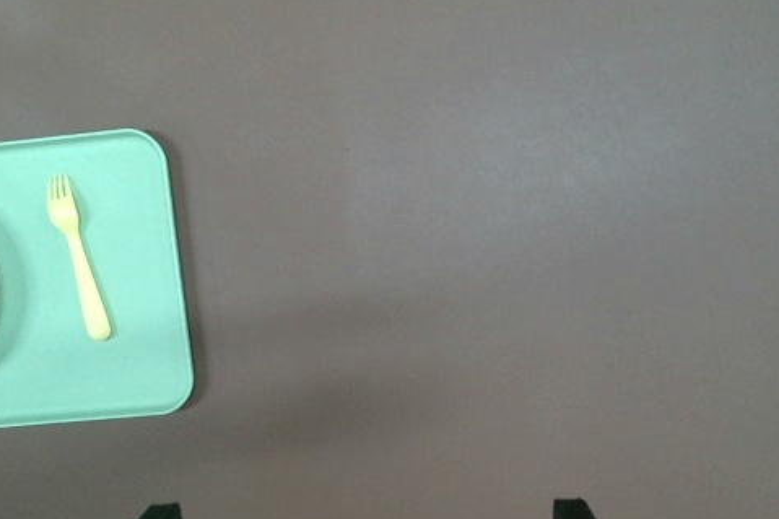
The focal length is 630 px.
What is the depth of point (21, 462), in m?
0.607
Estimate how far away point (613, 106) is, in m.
0.550
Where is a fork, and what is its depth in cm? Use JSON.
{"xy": [65, 220], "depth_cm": 57.8}
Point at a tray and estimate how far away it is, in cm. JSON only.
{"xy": [36, 371], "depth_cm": 59.5}
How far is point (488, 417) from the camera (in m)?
0.582
